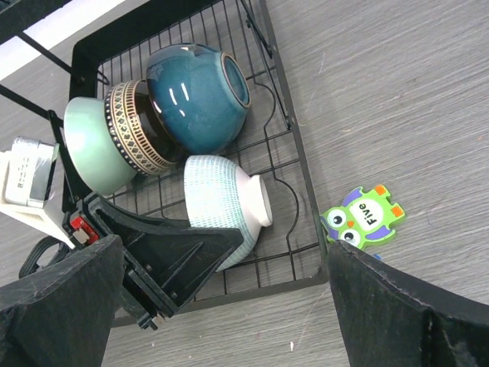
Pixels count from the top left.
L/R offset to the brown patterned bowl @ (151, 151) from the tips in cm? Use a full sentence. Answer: The left/right displacement of the brown patterned bowl @ (151, 151) relative to the tool tip is 8.0 cm left.
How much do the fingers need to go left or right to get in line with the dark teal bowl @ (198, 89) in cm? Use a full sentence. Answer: The left/right gap between the gripper fingers and the dark teal bowl @ (198, 89) measures 2.7 cm left.
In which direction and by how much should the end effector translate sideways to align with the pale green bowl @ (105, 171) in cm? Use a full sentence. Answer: The side offset from the fingertips to the pale green bowl @ (105, 171) works out to 13.6 cm left.
